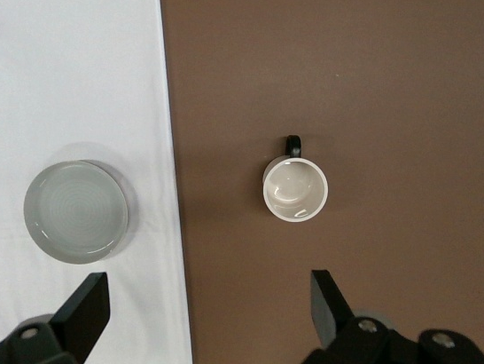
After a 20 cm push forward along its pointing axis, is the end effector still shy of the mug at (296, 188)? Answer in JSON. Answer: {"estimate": true}
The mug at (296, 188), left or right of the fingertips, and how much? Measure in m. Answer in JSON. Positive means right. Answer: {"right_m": 0.122}
